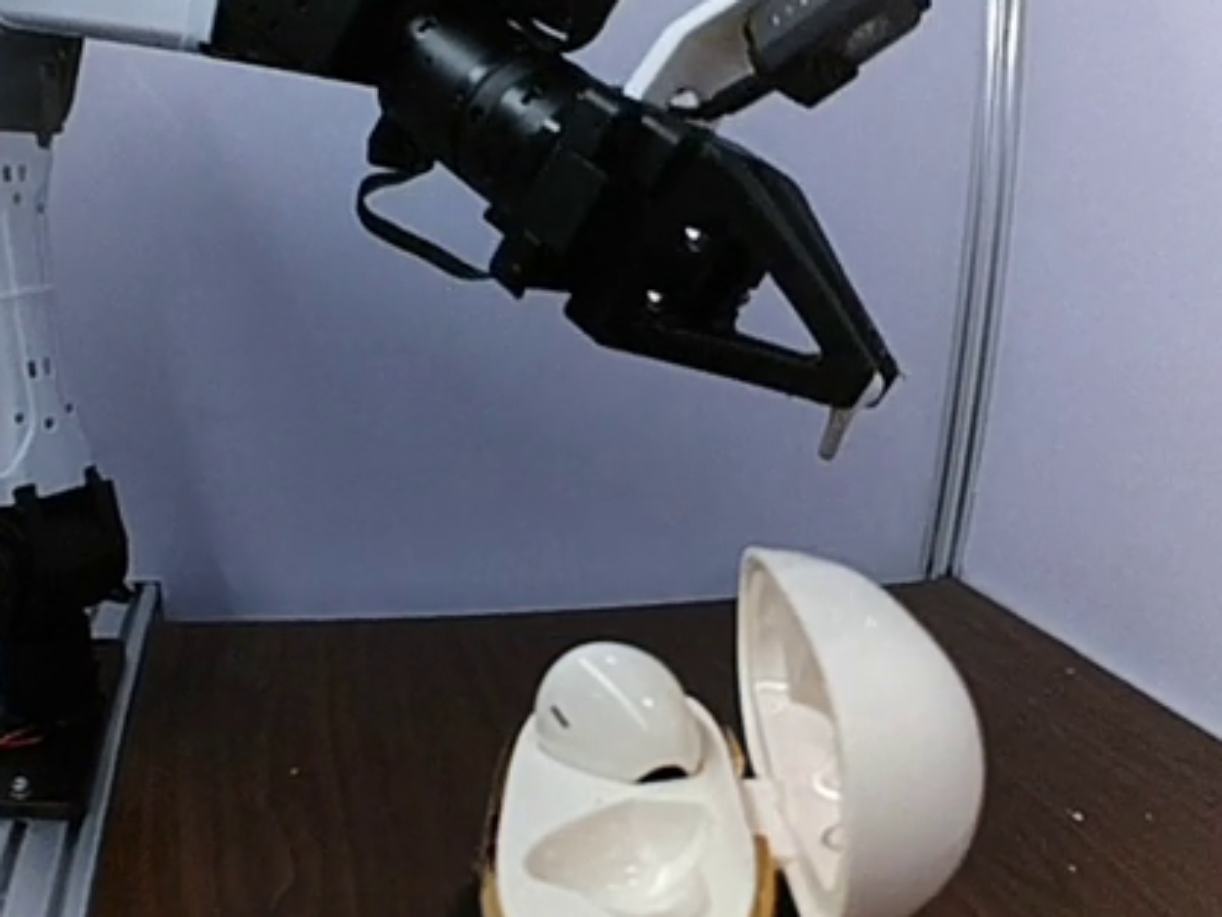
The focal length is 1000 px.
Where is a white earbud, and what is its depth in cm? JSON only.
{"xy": [616, 719], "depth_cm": 8.3}
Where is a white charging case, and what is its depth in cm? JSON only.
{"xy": [631, 895], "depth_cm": 6.7}
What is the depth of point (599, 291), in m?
0.286
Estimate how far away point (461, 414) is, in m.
0.764
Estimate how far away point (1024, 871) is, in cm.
45.5
